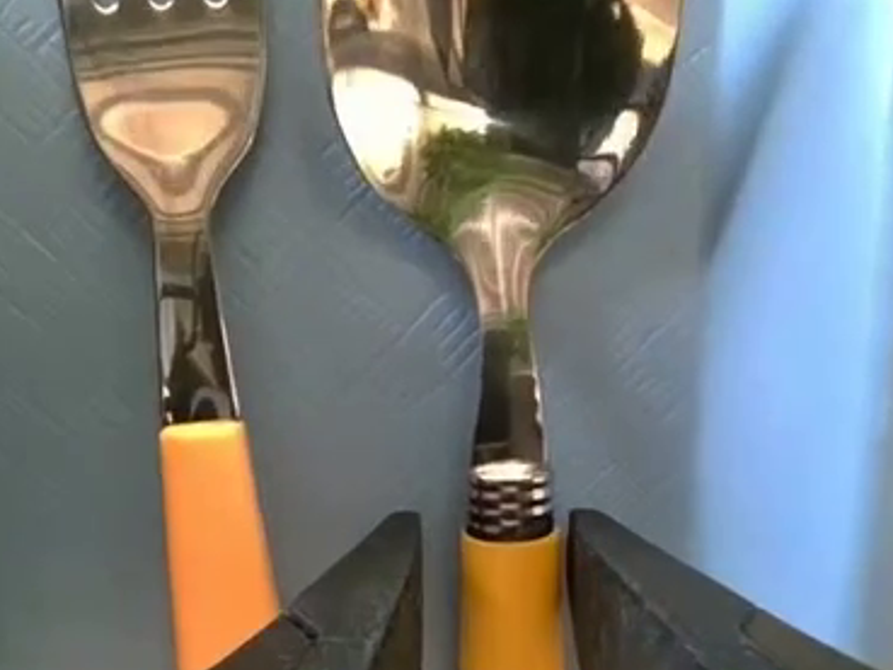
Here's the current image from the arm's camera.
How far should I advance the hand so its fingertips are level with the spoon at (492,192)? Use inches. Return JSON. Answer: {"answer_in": 0.3}
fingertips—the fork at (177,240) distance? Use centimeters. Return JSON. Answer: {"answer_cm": 5.8}
